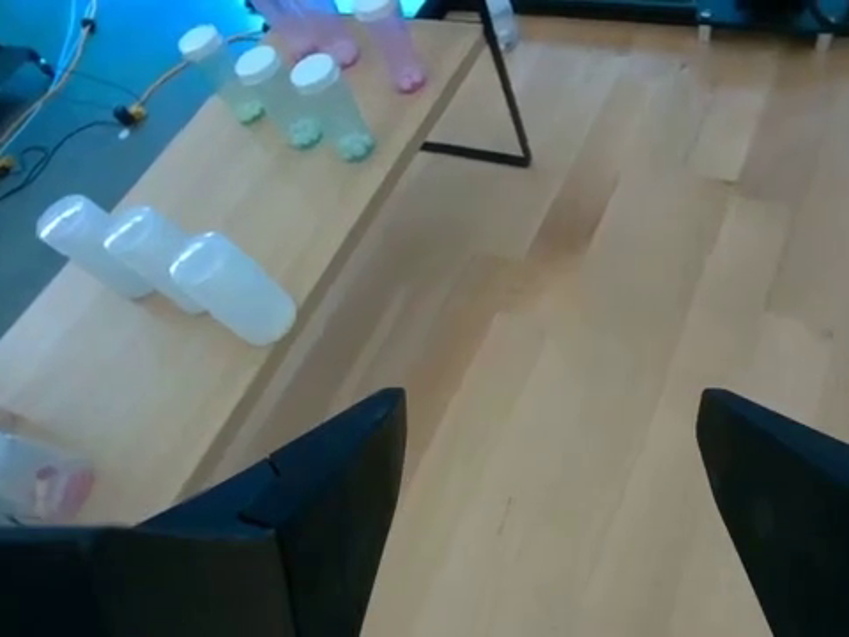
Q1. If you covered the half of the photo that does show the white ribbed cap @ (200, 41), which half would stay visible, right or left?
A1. Right

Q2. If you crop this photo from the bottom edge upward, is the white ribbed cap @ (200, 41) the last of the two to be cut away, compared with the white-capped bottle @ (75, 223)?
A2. Yes

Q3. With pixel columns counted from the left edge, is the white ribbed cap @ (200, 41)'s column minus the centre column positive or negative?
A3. Negative

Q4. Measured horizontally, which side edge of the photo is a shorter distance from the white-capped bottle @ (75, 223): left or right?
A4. Left

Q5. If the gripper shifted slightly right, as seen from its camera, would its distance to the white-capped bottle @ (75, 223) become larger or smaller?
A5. Larger

